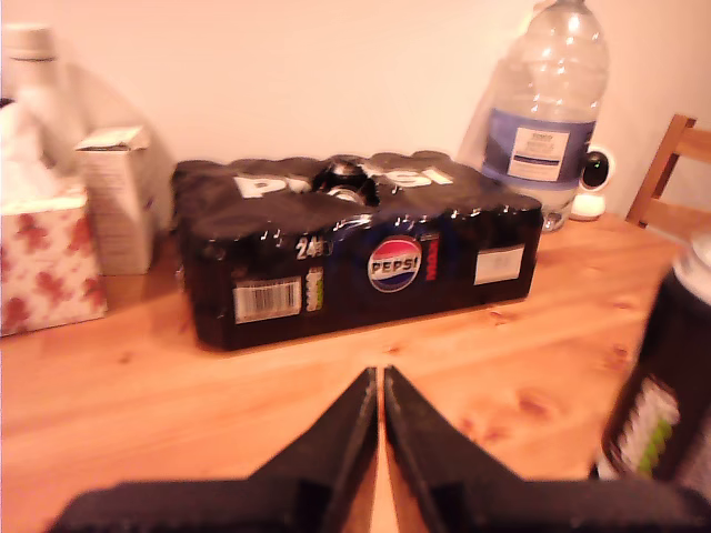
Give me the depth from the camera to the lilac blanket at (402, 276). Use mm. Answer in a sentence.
I don't see the lilac blanket anywhere in the frame.

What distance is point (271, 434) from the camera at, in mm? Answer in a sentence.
It's roughly 398 millimetres from the lens.

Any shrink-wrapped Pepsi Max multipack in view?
Yes.

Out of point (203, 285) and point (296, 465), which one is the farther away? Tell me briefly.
Looks like point (203, 285).

